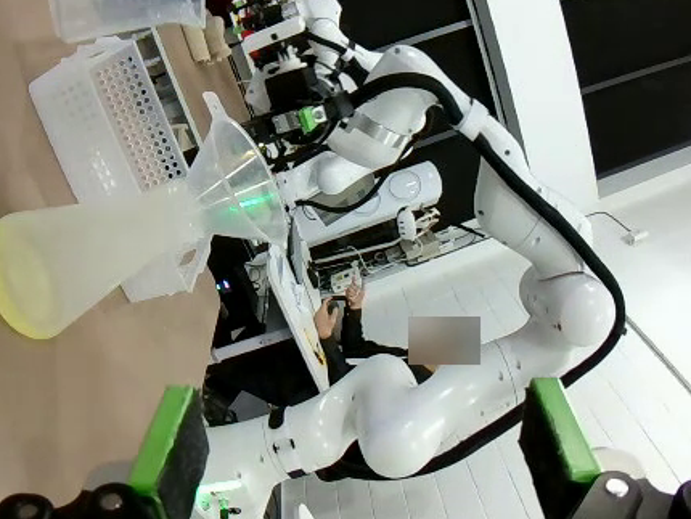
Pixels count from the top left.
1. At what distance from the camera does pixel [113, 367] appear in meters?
0.54 metres
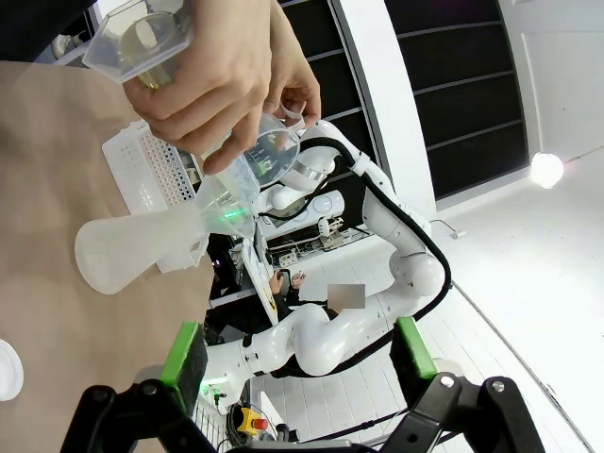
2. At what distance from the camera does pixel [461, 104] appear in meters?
4.46 metres
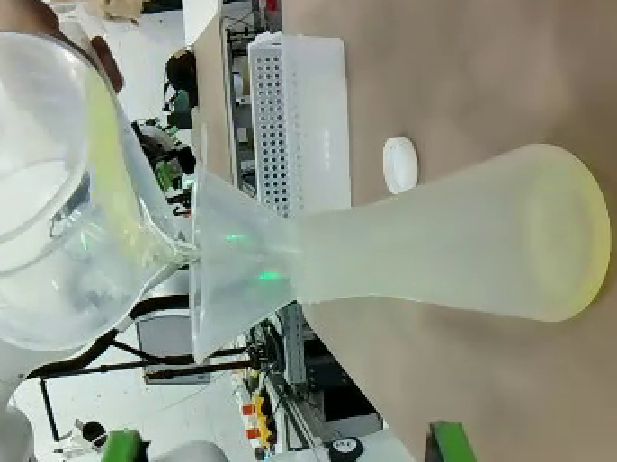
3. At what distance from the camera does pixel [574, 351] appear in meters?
0.37 metres
